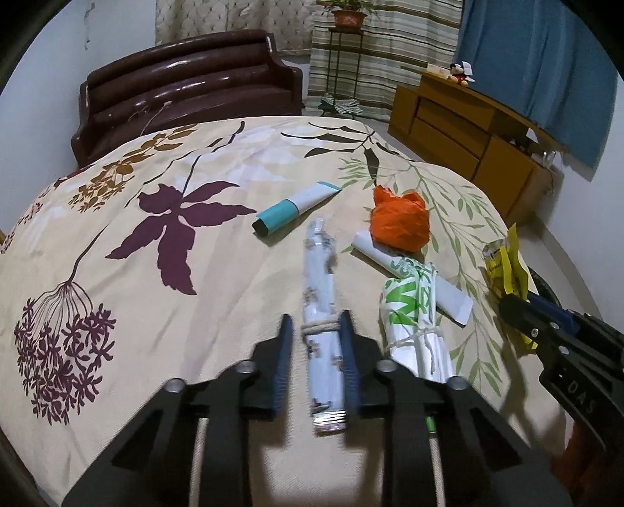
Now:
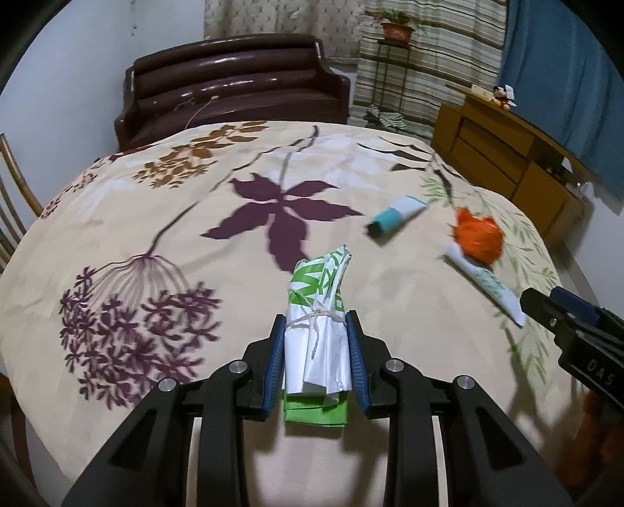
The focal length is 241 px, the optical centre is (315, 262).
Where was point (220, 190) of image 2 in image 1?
[130, 206]
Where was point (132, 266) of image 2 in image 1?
[58, 294]
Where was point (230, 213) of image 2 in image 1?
[131, 230]
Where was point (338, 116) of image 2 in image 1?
[293, 108]
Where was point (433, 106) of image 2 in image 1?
[389, 89]
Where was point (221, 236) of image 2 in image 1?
[122, 256]
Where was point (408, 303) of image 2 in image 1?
[294, 311]
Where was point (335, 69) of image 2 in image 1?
[287, 61]
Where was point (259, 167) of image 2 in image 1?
[168, 176]
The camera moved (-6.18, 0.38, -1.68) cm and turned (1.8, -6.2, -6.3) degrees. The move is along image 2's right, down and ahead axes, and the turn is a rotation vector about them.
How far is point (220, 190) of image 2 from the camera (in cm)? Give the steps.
In image 1: (130, 206)
Lens distortion: too large to triangulate
Estimated depth ≈ 21.7 cm
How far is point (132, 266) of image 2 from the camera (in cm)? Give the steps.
In image 1: (58, 294)
Lens distortion: too large to triangulate
Estimated depth ≈ 15.0 cm
